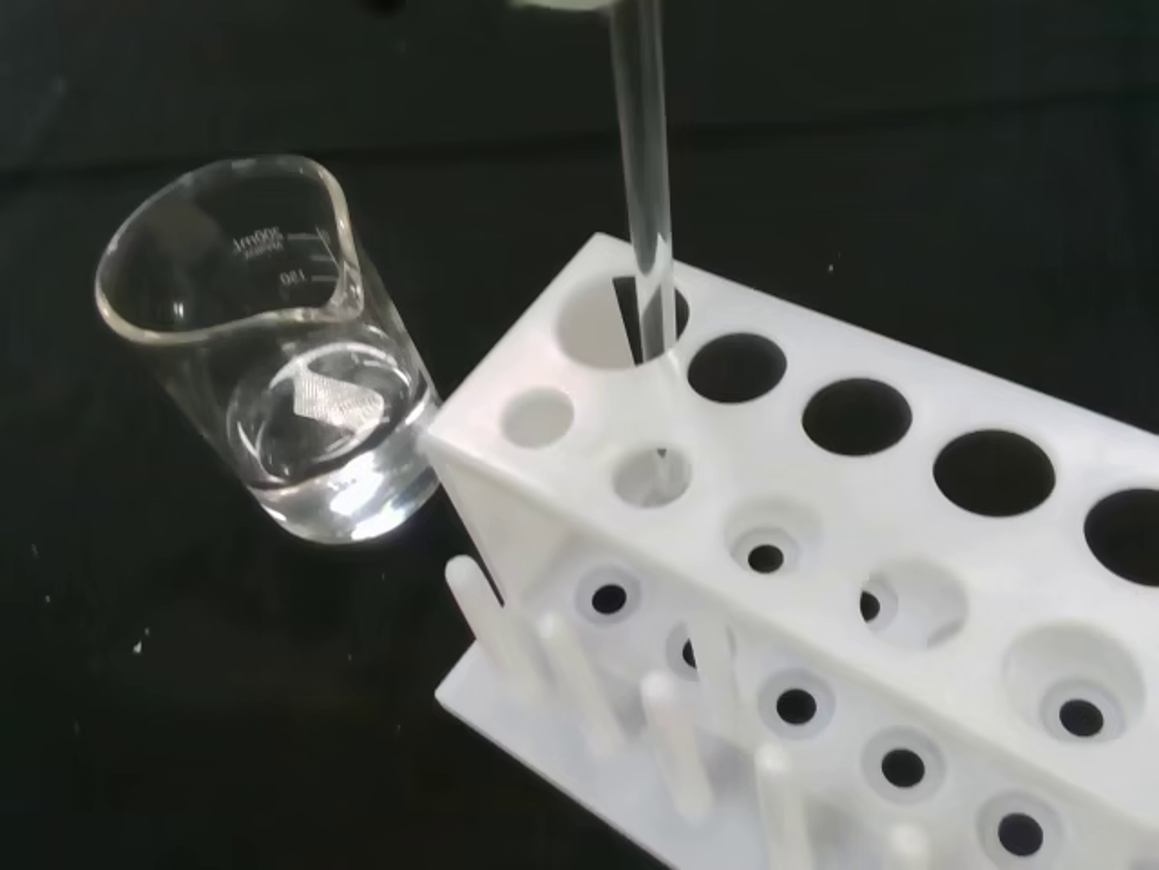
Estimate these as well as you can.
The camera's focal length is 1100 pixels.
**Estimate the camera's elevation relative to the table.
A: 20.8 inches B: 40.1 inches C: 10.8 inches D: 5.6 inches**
C

